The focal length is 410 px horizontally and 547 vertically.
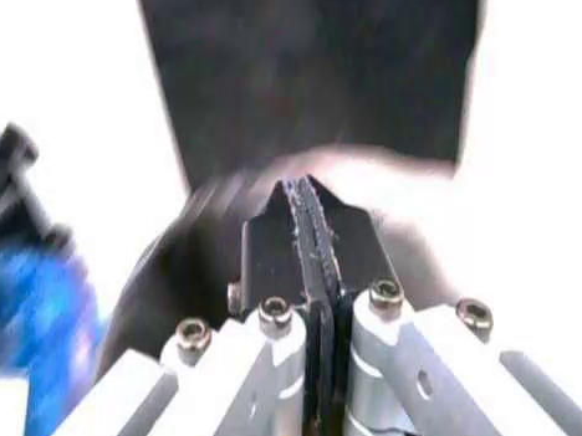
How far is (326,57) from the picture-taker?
0.406 m

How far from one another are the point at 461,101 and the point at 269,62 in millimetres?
190

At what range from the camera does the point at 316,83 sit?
424mm

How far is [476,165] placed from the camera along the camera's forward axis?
1.535ft

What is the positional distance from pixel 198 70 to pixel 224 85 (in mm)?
29

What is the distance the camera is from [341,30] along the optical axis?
387 millimetres

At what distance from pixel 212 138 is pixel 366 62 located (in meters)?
0.170

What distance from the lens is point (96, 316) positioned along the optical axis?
1.986 feet

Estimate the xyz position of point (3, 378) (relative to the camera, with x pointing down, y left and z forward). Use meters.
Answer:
(0.160, 0.382, 0.501)

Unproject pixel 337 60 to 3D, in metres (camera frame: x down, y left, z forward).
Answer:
(-0.119, -0.045, 0.406)

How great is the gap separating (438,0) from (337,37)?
9.0cm

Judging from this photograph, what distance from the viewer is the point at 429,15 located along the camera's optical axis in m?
0.365

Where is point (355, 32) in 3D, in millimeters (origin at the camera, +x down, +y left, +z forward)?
(-132, -59, 386)

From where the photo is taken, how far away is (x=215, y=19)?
37.1 centimetres

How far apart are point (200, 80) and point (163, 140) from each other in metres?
0.177

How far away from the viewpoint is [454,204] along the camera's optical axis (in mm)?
502

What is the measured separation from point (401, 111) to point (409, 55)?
5.0 cm

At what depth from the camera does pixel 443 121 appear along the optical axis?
1.390 feet
